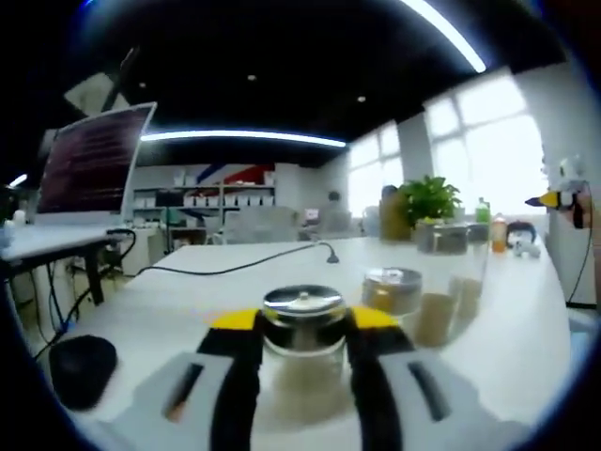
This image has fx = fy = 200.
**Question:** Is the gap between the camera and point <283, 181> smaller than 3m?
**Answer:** No.

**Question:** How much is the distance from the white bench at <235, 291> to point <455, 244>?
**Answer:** Approximately 0.34m.

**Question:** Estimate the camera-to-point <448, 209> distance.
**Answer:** Approximately 0.81m.

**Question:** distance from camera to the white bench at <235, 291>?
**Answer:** Approximately 0.32m.

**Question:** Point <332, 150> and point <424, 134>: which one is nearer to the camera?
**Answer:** Point <424, 134>.

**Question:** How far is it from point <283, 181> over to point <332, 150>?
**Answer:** Approximately 1.63m.

